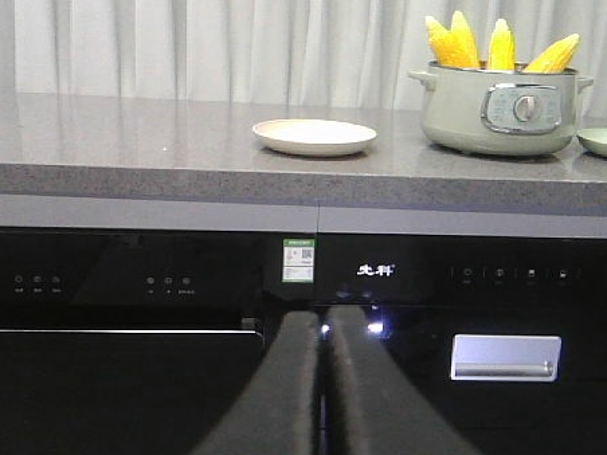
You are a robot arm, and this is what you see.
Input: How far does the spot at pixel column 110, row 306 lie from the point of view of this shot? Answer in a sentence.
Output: Its depth is about 94.7cm.
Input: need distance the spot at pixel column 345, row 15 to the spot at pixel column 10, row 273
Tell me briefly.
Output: ~89.0cm
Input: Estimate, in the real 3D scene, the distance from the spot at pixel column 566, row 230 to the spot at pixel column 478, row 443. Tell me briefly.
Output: Somewhere around 36.2cm.
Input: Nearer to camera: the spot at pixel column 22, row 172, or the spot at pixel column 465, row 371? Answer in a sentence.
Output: The spot at pixel column 22, row 172 is in front.
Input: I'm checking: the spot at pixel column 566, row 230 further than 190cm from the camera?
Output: nope
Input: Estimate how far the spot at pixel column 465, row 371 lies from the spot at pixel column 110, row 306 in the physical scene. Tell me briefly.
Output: Estimated: 52.6cm.
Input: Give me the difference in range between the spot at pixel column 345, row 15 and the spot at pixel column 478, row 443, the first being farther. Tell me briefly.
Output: About 39.0cm.
